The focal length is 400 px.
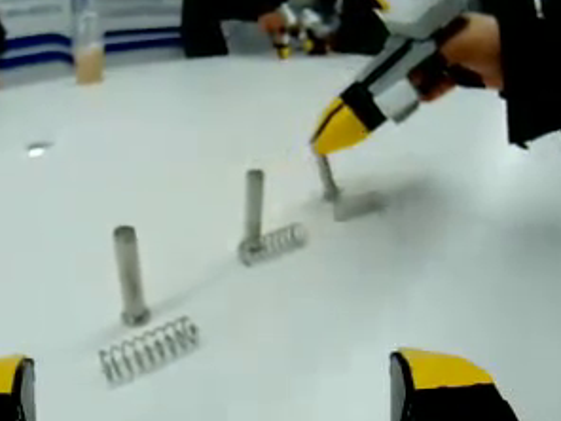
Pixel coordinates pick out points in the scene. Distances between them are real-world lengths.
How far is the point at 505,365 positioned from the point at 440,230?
15.2 cm

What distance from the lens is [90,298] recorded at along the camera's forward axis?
8.64 inches

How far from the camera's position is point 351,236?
0.312 meters

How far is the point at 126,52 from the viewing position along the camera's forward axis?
2209 mm

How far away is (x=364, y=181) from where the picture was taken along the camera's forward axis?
1.348ft

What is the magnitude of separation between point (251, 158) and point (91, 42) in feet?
2.039

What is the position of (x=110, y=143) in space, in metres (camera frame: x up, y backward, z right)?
(0.084, -0.470, -0.213)

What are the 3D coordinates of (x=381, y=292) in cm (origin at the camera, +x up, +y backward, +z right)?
(-5.3, -25.1, 6.6)

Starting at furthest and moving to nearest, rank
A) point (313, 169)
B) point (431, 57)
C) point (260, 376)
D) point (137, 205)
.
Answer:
point (313, 169) > point (137, 205) > point (431, 57) > point (260, 376)

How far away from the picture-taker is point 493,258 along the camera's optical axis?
290mm

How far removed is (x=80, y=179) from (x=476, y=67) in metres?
0.380

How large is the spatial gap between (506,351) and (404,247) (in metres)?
0.121

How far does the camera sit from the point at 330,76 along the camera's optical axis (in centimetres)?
103.1

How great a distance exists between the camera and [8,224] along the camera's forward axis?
0.277 m

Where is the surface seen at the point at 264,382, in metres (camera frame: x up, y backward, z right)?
(-0.083, -0.183, -0.005)

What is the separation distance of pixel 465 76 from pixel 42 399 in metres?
0.370

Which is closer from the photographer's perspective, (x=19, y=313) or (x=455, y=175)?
(x=19, y=313)

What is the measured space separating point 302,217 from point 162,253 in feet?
0.399

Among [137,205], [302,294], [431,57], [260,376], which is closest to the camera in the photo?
[260,376]

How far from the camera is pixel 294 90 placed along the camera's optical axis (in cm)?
83.5

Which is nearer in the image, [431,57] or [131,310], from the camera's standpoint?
[131,310]

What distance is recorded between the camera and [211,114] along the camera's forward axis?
610 mm

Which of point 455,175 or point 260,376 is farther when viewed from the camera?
point 455,175
